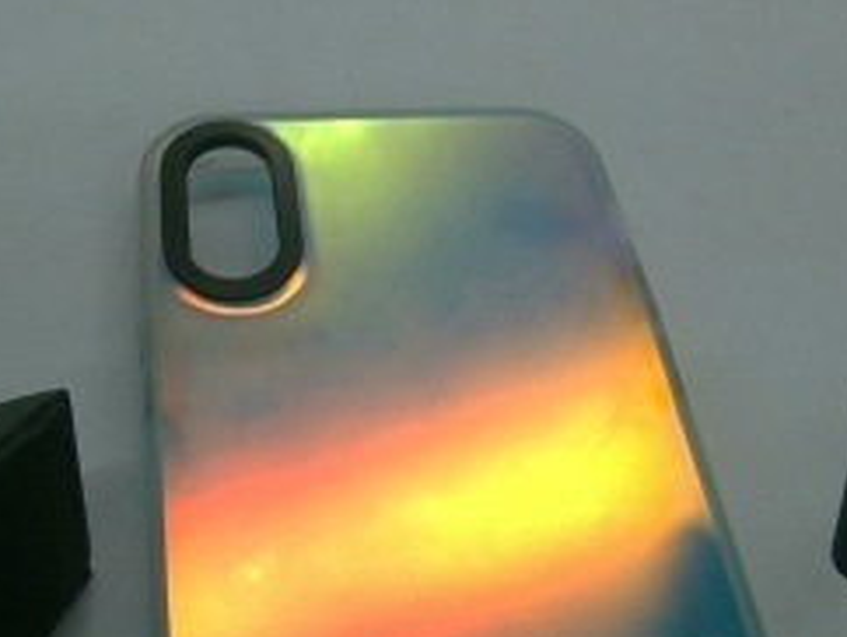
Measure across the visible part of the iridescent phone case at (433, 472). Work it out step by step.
Real size ≈ 7.7 cm
Endpoints: (158, 479), (704, 466)
Size in the image = sqrt((704 - 158)^2 + (479 - 466)^2) = 546 px
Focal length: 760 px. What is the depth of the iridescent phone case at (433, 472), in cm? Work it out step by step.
Depth = focal length * real size / size in the image = 760 * 7.7 / 546 = 10.7 cm
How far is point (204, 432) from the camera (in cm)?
10.2
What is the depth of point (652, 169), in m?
0.144
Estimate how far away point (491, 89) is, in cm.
14.7
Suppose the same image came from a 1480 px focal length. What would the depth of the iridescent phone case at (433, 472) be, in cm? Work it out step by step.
Depth = focal length * real size / size in the image = 1480 * 7.7 / 546 = 20.9 cm
